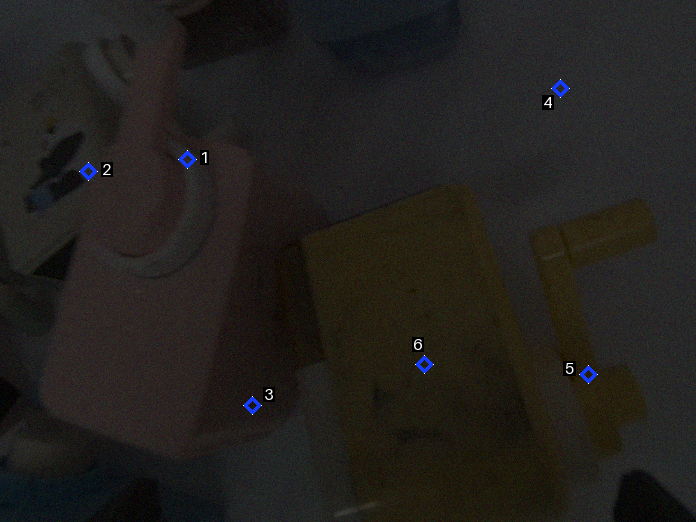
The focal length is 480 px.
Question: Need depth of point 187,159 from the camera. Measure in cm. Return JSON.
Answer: {"answer_cm": 12.4}

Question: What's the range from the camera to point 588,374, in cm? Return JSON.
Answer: {"answer_cm": 11.2}

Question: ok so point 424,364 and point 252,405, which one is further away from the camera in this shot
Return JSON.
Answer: {"answer": "point 252,405"}

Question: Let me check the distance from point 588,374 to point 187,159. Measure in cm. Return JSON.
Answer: {"answer_cm": 11.0}

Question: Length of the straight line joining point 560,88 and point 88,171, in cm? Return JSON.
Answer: {"answer_cm": 16.1}

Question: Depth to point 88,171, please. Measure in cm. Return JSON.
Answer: {"answer_cm": 16.7}

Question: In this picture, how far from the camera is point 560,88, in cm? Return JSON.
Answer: {"answer_cm": 15.8}

